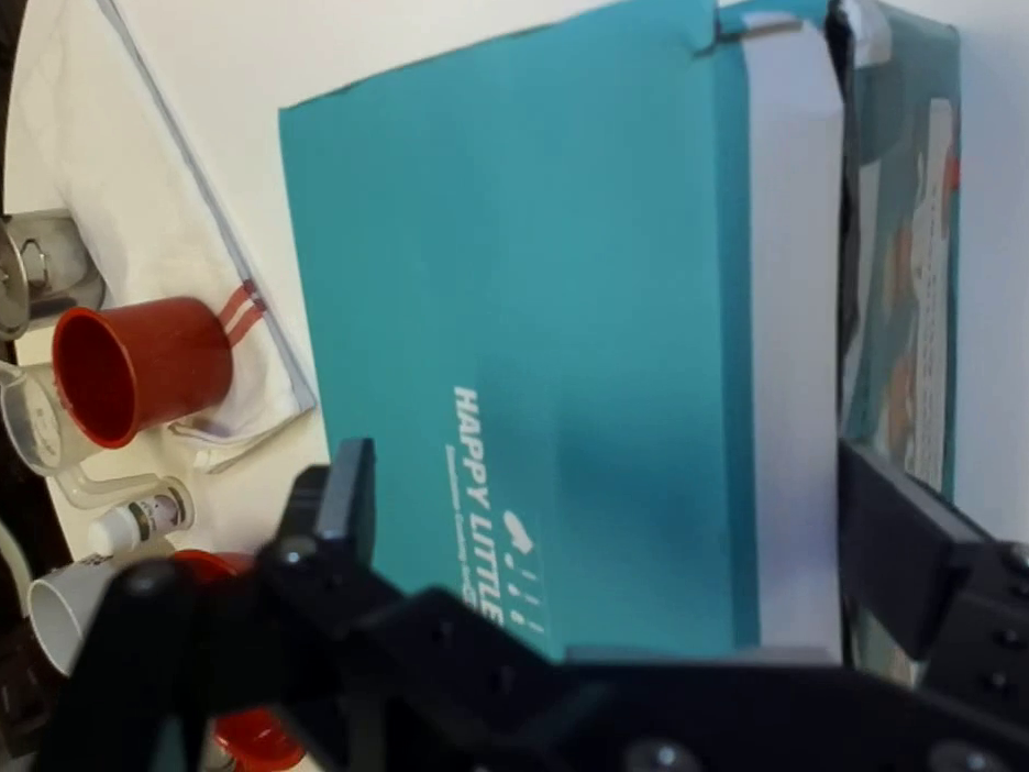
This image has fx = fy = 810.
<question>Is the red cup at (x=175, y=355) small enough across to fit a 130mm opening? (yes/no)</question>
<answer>Yes.</answer>
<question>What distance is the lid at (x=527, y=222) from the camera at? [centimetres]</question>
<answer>16.9cm.</answer>
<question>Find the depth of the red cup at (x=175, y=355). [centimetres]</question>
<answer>50.4cm.</answer>
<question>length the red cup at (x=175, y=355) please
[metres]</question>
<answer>0.119m.</answer>
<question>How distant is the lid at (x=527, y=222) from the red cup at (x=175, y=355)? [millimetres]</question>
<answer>382mm.</answer>
